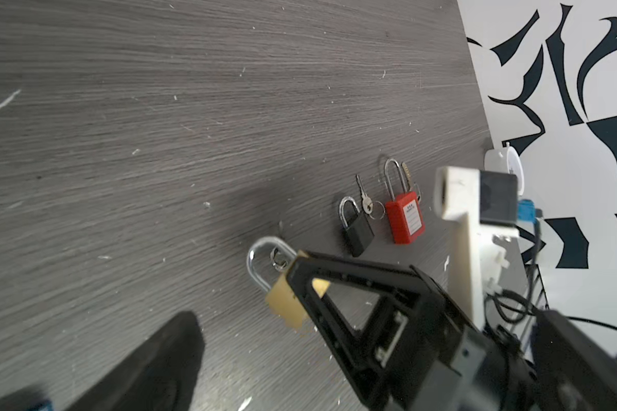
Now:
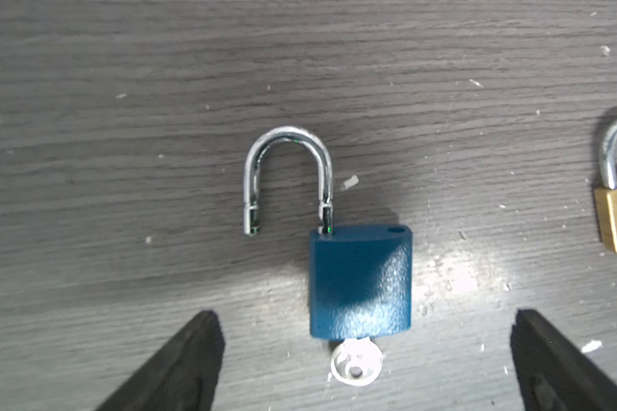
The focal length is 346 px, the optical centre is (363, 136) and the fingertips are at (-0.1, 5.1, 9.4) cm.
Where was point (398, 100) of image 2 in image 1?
[25, 295]
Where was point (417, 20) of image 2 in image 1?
[36, 228]
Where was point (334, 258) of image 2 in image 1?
out of view
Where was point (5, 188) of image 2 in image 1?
out of view
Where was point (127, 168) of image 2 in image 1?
out of view
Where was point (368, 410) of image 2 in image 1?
out of view
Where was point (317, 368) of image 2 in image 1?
out of view
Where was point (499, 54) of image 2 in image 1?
[122, 230]
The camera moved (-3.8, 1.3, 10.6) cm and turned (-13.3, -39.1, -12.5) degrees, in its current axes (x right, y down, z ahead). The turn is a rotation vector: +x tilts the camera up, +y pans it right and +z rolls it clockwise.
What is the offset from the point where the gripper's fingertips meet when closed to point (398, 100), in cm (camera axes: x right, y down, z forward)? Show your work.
In image 1: (25, 295)
Lens distortion: small
Without the rotation = (25, 295) rotated by (13.3, 39.1, 12.5) degrees = (327, 143)
Parallax in x = 327 − 398 = -71 px
Pixels from centre = 327 − 363 = -36 px
Depth = (focal length × move right − pixels from centre × move ahead) ÷ parallax = (346 × (-3.8) − (-36) × 10.6) ÷ (-71) = (-1314.8 − (-381.6)) ÷ (-71) = -933.2 ÷ (-71) = 13.1 cm
Right of the camera = (x − centre x) × depth ÷ focal length = (398 − 363) × 13.1 ÷ 346 = 1.3 cm
Down from the camera = (y − centre y) × depth ÷ focal length = (100 − 136) × 13.1 ÷ 346 = -1.4 cm
Offset = (right, down, depth) − fingertips = (1.3, -1.4, 13.1) − (-0.1, 5.1, 9.4) = (1.4, -6.5, 3.7) cm
Would closing now pinch that exact spot? no
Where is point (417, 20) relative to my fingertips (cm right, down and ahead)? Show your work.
In image 1: (36, 228)
Lens distortion: small, but non-square pixels can throw off triangulation
Depth ≈ 13.1 cm
Right of the camera ≈ 2.0 cm
Down from the camera ≈ -4.1 cm
Offset = (right, down, depth) − fingertips = (2.0, -4.1, 13.1) − (-0.1, 5.1, 9.4) = (2.1, -9.2, 3.7) cm
Would closing now pinch that exact spot? no
